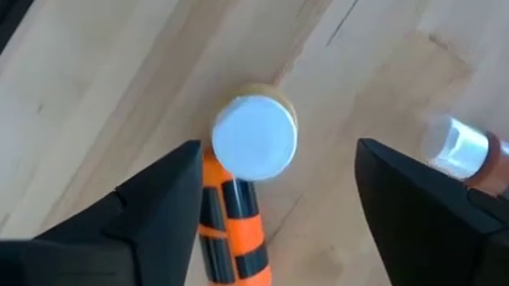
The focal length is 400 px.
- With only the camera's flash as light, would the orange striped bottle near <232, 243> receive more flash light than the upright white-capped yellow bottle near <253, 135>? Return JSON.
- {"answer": "no"}
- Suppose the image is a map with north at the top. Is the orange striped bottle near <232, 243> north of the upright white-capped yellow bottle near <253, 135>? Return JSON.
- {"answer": "no"}
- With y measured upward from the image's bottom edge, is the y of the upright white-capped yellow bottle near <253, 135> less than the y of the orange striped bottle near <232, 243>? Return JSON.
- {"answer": "no"}
